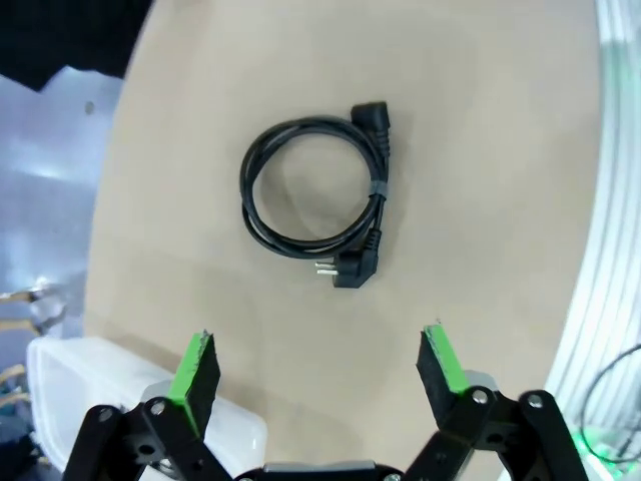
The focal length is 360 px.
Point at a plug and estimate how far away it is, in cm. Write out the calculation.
Position in the image: (353, 268)
Edges: (348, 251), (366, 280)
Apparent size = √((366 − 348)² + (280 − 251)²) = 34 px
Real size ≈ 3.2 cm
Distance from the camera = focal length × real size ÷ apparent size = 360 × 3.2 ÷ 34 = 33.9 cm
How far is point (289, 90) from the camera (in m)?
0.371
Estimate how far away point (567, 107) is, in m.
0.298
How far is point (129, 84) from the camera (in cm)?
42.9
